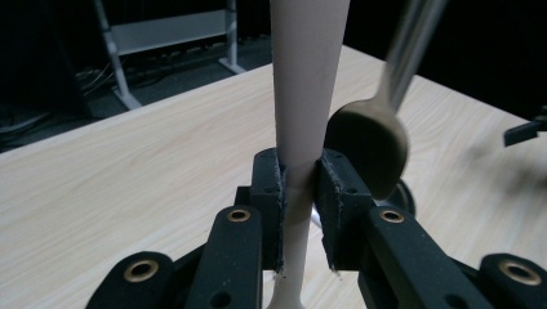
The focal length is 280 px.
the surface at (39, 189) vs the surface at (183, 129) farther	the surface at (183, 129)
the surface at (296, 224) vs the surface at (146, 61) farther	the surface at (146, 61)
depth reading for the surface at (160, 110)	449 mm
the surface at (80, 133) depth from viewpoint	394 mm
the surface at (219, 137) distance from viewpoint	411 mm
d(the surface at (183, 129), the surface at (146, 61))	1900 mm
